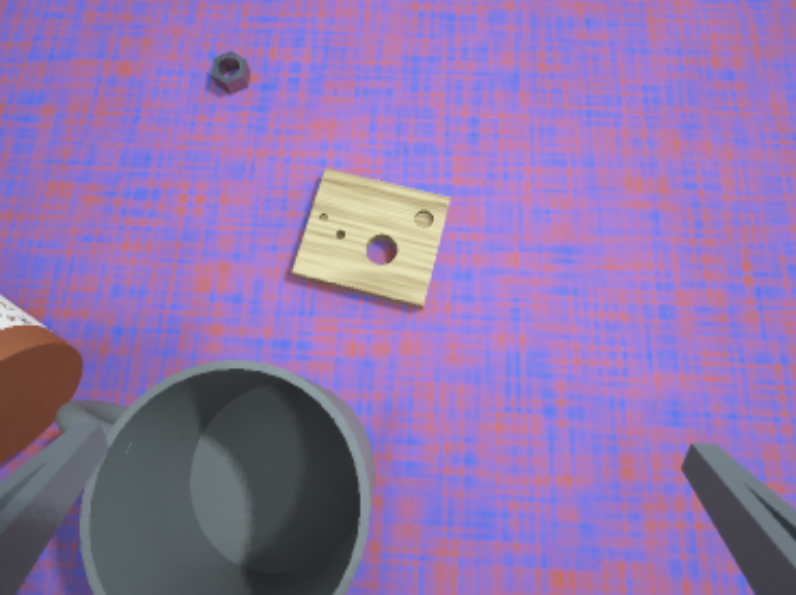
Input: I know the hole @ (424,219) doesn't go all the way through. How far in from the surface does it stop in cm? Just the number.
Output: 0.4
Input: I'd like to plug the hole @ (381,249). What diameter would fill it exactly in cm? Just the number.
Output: 1.7
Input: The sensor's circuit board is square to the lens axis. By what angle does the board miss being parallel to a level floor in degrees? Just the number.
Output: 14
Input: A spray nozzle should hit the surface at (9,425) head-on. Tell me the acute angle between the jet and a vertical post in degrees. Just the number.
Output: 90
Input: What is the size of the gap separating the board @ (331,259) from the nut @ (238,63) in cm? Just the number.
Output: 7.6
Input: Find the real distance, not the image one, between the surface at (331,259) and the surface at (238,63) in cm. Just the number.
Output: 13.4
